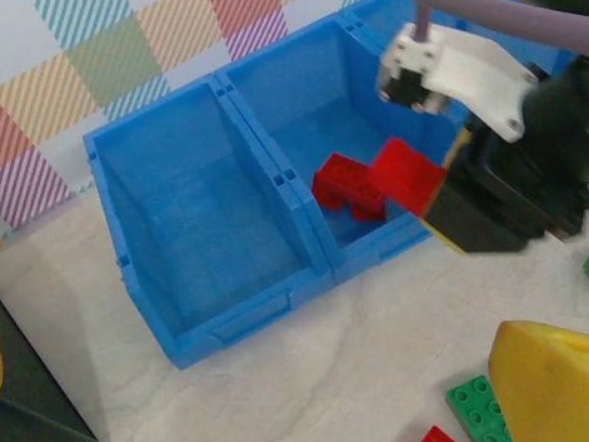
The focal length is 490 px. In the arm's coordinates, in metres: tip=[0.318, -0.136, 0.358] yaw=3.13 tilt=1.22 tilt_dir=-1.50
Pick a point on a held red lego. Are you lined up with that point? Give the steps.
Held red lego: pixel (409, 175)
Where the gripper would land if lowered straight down: below the image
Offset right in the image ≈ 0.071 m
Offset up in the image ≈ 0.169 m
Image right, in the arm's axes = (cos(yaw), sin(yaw)) = (cos(3.13), sin(3.13)) = (-1.000, 0.012)
Image up, in the arm's axes = (-sin(yaw), cos(yaw)) = (-0.012, -1.000)
Move = offset right × image right + offset up × image up = 0.071 × (-1.000, 0.012) + 0.169 × (-0.012, -1.000) = (-0.073, -0.168) m
New position = tip + move = (0.318, -0.136) + (-0.073, -0.168) = (0.245, -0.304) m
Length of the move = √((-0.073)² + (-0.168)²) = 0.183 m
Lined up (within 0.02 m)? 0.183 ≥ 0.02, so no
